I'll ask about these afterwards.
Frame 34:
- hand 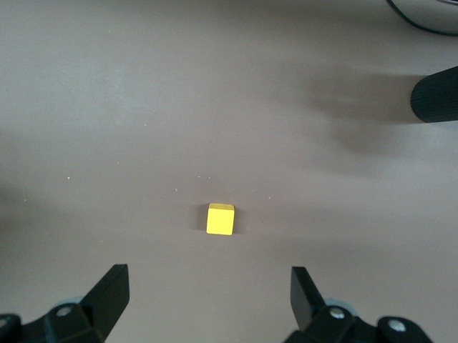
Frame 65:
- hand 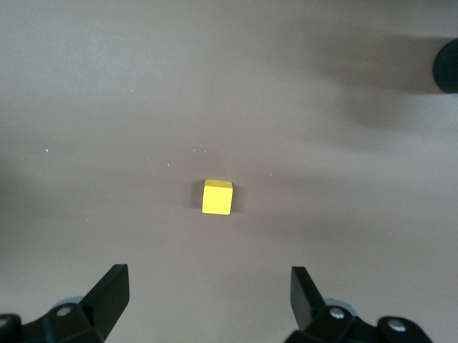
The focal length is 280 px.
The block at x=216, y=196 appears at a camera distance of 48 centimeters.
